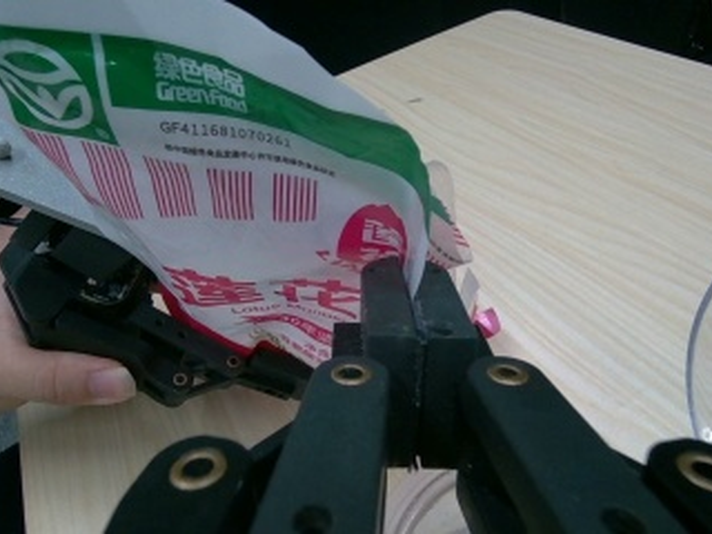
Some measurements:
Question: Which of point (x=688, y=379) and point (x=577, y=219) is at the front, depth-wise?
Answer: point (x=688, y=379)

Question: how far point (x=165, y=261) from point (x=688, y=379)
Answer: about 240 millimetres

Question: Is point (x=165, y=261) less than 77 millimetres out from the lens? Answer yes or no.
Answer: no

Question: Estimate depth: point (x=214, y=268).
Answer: about 139 millimetres

